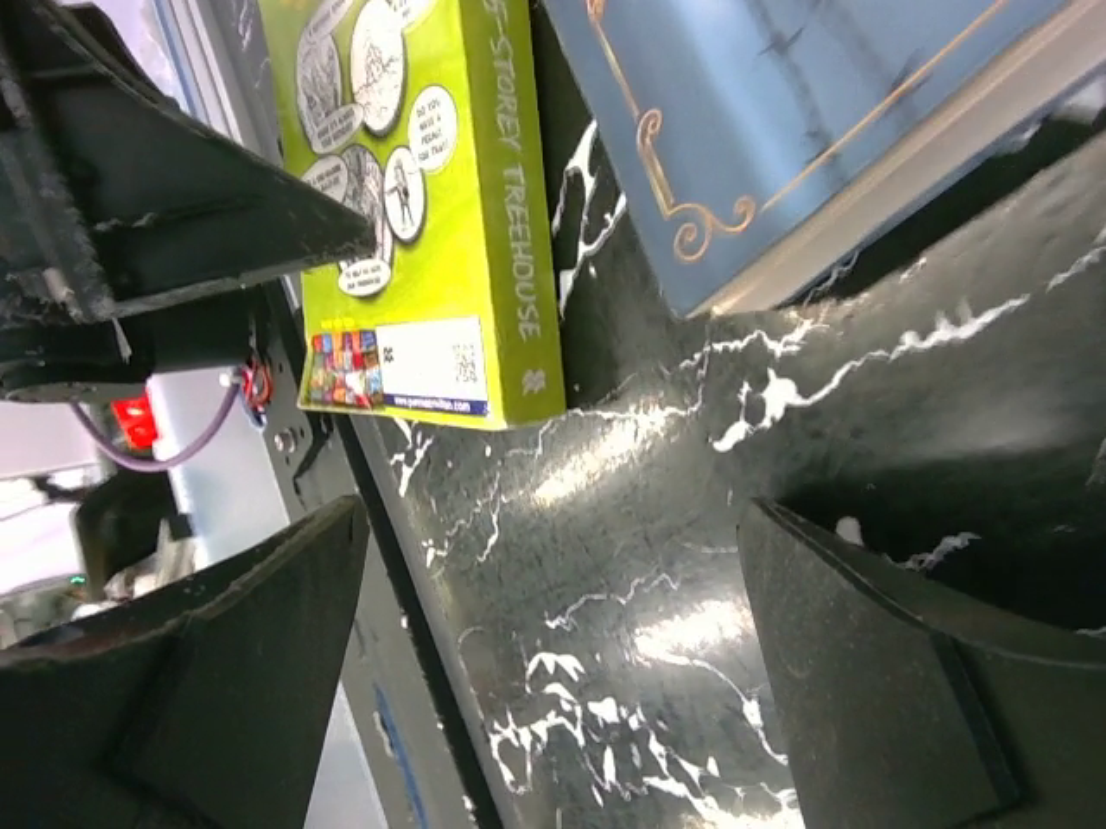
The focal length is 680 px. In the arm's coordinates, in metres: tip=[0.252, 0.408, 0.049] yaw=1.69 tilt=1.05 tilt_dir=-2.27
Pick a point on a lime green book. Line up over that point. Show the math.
Lime green book: pixel (405, 95)
Going straight down, the gripper lands at: (668, 479)
Error right in the image ~ -0.077 m
Error up in the image ~ 0.104 m
Image right, in the arm's axes = (cos(yaw), sin(yaw)) = (cos(1.69), sin(1.69)) = (-0.119, 0.993)
Image up, in the arm's axes = (-sin(yaw), cos(yaw)) = (-0.993, -0.119)
Move = error right * image right + error up * image up = -0.077 * (-0.119, 0.993) + 0.104 * (-0.993, -0.119) = (-0.094, -0.089) m
Target = tip + move = (0.252, 0.408) + (-0.094, -0.089) = (0.158, 0.319) m
Distance to move = sqrt((-0.094)**2 + (-0.089)**2) = 0.129 m
Lined up already (within 0.02 m)? 0.129 >= 0.02, so no
